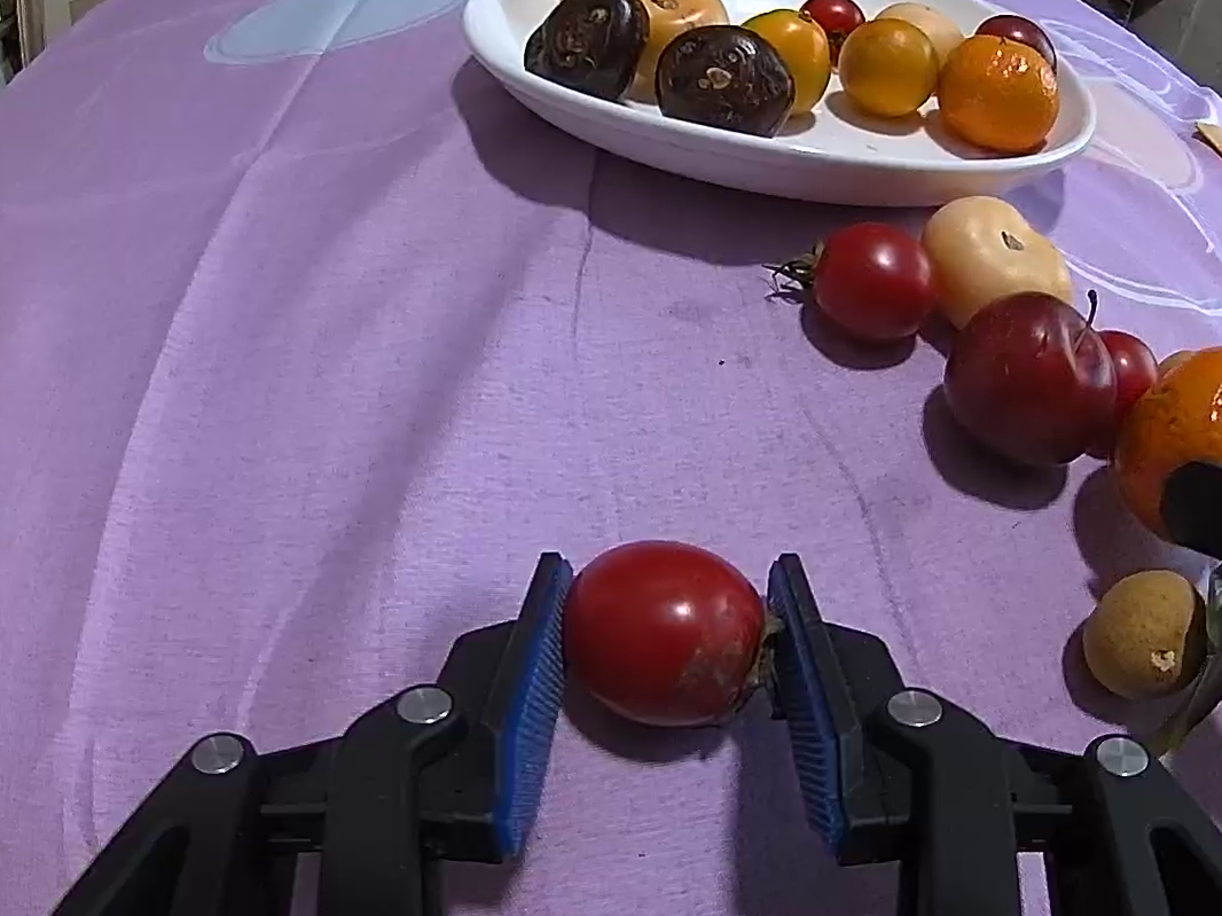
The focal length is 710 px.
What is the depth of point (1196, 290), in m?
0.215
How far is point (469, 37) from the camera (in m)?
0.210
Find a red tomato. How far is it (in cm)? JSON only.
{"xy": [663, 636], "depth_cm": 9.7}
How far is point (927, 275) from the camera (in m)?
0.165
